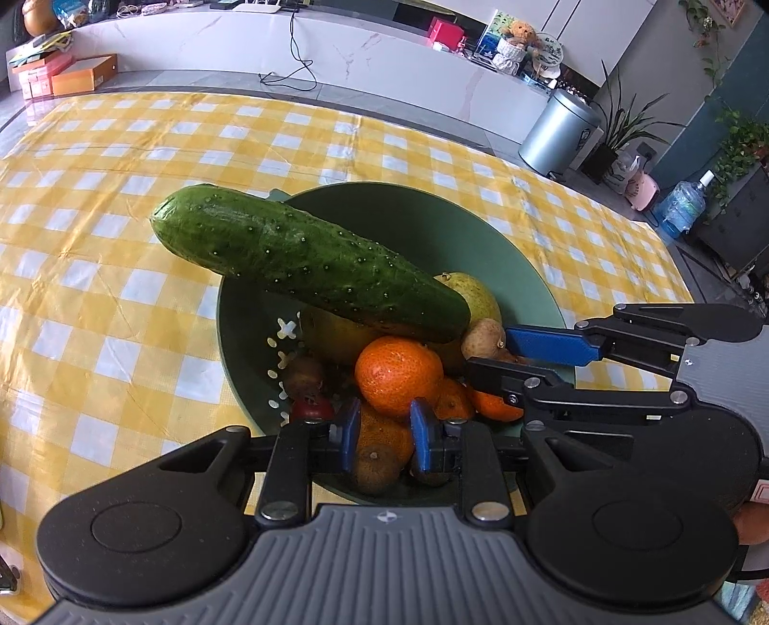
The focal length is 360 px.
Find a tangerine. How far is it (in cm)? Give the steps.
Position in the image: (398, 376)
Edges: (355, 365), (442, 391)
Size in pixels = sqrt((442 - 355)^2 + (391 - 365)^2) = 91 px
Physical size: about 4.6 cm
Distance from the camera = focal length * physical size / size in pixels = 360 * 4.6 / 91 = 18.2 cm
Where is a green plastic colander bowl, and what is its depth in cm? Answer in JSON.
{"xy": [481, 250], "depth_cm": 24.2}
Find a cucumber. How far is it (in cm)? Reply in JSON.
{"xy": [308, 262], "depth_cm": 14.0}
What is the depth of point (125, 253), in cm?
22.4
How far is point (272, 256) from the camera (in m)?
0.13
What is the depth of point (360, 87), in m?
1.36
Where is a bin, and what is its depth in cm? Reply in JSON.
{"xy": [560, 132], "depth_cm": 129.1}
